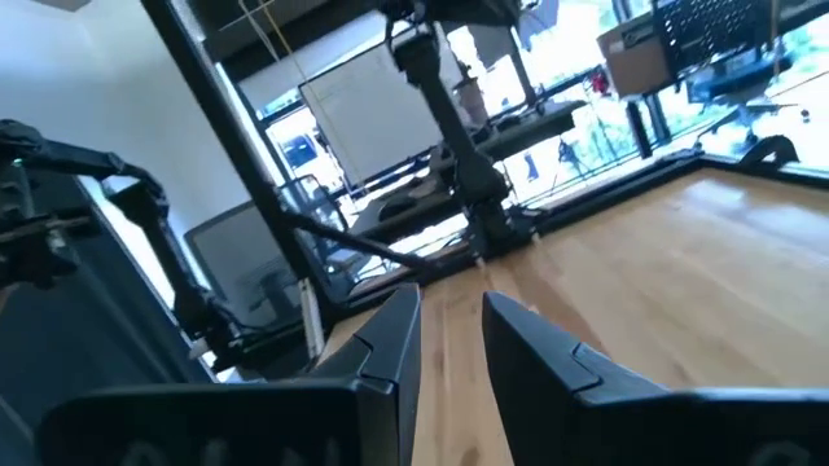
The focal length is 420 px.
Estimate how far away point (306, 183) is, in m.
3.564
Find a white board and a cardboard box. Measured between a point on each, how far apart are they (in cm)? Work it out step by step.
White board: at (369, 109), depth ≈ 338.7 cm
Cardboard box: at (628, 43), depth ≈ 218.3 cm
Gap across the image ≈ 150.5 cm
Depth gap = 338.7 - 218.3 = 120.4 cm
Total distance = √(gap across the image² + depth gap²) = √(150.5² + 120.4²) = 192.7 cm
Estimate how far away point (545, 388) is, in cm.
6.7
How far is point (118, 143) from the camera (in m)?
2.836
